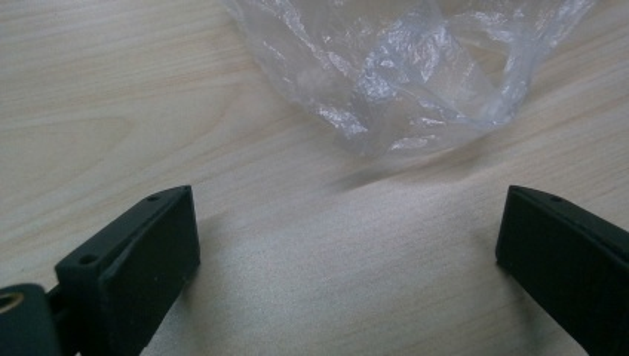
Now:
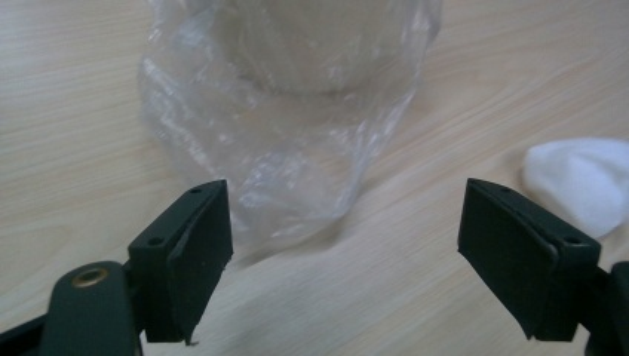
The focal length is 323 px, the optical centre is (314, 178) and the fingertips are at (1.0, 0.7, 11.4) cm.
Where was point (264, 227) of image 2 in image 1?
[386, 132]
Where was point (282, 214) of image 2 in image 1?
[414, 114]
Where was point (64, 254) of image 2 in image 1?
[122, 150]
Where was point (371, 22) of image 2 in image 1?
out of view
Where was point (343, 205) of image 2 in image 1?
[504, 111]
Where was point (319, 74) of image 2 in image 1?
out of view
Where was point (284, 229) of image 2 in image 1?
[410, 139]
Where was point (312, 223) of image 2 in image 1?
[450, 135]
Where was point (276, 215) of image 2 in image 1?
[405, 115]
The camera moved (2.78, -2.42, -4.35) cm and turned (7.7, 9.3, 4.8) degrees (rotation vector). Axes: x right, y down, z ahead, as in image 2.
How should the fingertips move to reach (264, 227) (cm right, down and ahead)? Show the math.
Match in image 1: (386, 132)
Lens distortion: small
With the camera's turn undone = (386, 132) rotated by (-7.7, -9.3, -4.8) degrees = (330, 173)
Disparity in x = 330 - 264 = 66 px
Pixels from centre = 330 - 314 = 16 px
Depth = (focal length · move right - pixels from centre · move ahead) / disparity = (323 · 2.78 - 16 · (-4.35)) / 66 = (897.94 - (-69.6)) / 66 = 967.54 / 66 = 14.7 cm
Right of the camera = (x - centre x) · depth / focal length = (264 - 314) · 14.7 / 323 = -2.3 cm
Down from the camera = (y - centre y) · depth / focal length = (227 - 178) · 14.7 / 323 = 2.2 cm
Offset = (right, down, depth) - fingertips = (-2.3, 2.2, 14.7) - (1.0, 0.7, 11.4) = (-3.3, 1.5, 3.3) cm
Between the fingers? no
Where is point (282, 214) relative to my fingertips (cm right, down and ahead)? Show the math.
Match in image 1: (414, 114)
Lens distortion: small
With the camera's turn undone = (414, 114) rotated by (-7.7, -9.3, -4.8) degrees = (354, 154)
Disparity in x = 354 - 282 = 72 px
Pixels from centre = 354 - 314 = 40 px
Depth = (focal length · move right - pixels from centre · move ahead) / disparity = (323 · 2.78 - 40 · (-4.35)) / 72 = (897.94 - (-174)) / 72 = 1071.94 / 72 = 14.9 cm
Right of the camera = (x - centre x) · depth / focal length = (282 - 314) · 14.9 / 323 = -1.5 cm
Down from the camera = (y - centre y) · depth / focal length = (214 - 178) · 14.9 / 323 = 1.7 cm
Offset = (right, down, depth) - fingertips = (-1.5, 1.7, 14.9) - (1.0, 0.7, 11.4) = (-2.5, 1.0, 3.5) cm
Between the fingers? no
